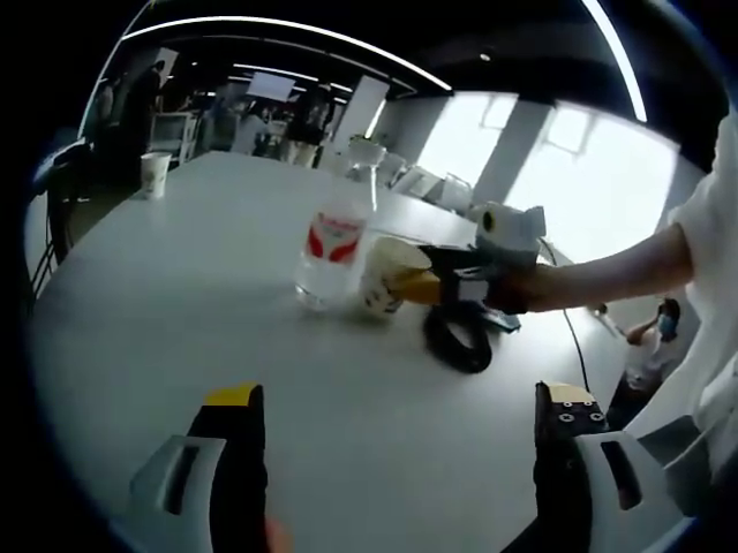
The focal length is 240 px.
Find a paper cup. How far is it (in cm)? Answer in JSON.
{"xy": [393, 259], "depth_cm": 25.7}
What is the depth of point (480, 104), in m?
2.921
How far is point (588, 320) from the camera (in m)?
0.794
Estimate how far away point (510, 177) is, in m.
2.525
